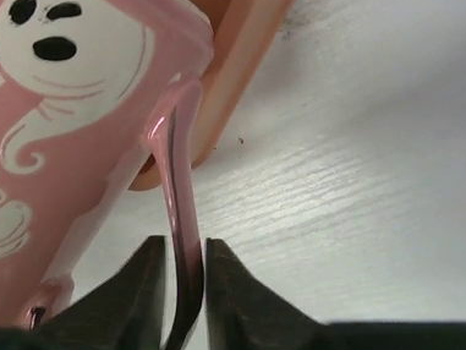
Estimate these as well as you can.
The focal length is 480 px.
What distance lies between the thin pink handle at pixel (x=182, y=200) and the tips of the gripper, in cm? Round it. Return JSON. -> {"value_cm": 3}
